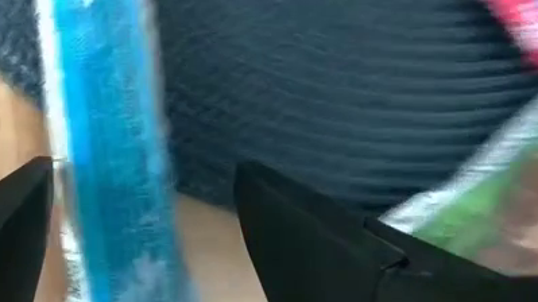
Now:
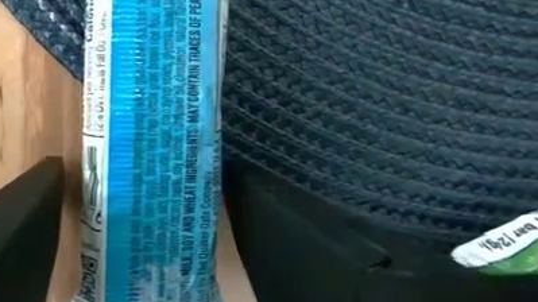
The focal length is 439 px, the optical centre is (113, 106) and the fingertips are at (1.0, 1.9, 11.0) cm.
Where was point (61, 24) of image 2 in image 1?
[21, 65]
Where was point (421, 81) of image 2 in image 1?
[329, 88]
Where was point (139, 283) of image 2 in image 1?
[116, 275]
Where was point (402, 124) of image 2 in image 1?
[318, 126]
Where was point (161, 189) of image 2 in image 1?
[121, 193]
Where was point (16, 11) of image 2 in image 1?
out of view
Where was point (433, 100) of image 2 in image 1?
[341, 103]
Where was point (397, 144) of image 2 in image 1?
[316, 143]
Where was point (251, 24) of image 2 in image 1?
[181, 52]
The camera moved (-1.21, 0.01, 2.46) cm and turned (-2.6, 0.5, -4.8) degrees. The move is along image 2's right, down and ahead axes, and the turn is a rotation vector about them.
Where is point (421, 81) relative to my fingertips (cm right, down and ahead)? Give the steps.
Match in image 1: (329, 88)
Lens distortion: small
Corrected for the turn = (329, 88) rotated by (2.6, -0.5, 4.8) degrees = (326, 86)
Disparity in x = 326 - 421 = -95 px
Pixels from centre = 326 - 113 = 213 px
Depth = (focal length × move right - pixels from centre × move ahead) / disparity = (439 × (-1.21) - 213 × 2.46) / (-95) = (-531.19 - 523.98) / (-95) = -1055.17 / (-95) = 11.1 cm
Right of the camera ≈ 7.9 cm
Down from the camera ≈ -0.7 cm
From the fingertips = (right, down, depth) - fingertips = (7.9, -0.7, 11.1) - (1.0, 1.9, 11.0) = (6.9, -2.6, 0.1) cm
Between the fingers? no
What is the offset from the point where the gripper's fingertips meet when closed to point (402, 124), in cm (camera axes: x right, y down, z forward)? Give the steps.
Match in image 1: (318, 126)
Lens distortion: small
Corrected for the turn = (318, 126) rotated by (2.6, -0.5, 4.8) degrees = (311, 123)
Disparity in x = 311 - 402 = -91 px
Pixels from centre = 311 - 113 = 198 px
Depth = (focal length × move right - pixels from centre × move ahead) / disparity = (439 × (-1.21) - 198 × 2.46) / (-91) = (-531.19 - 487.08) / (-91) = -1018.27 / (-91) = 11.2 cm
Right of the camera = (x - centre x) × depth / focal length = (402 - 113) × 11.2 / 439 = 7.4 cm
Down from the camera = (y - centre y) × depth / focal length = (124 - 106) × 11.2 / 439 = 0.5 cm
From the fingertips = (right, down, depth) - fingertips = (7.4, 0.5, 11.2) - (1.0, 1.9, 11.0) = (6.4, -1.4, 0.2) cm
Between the fingers? no
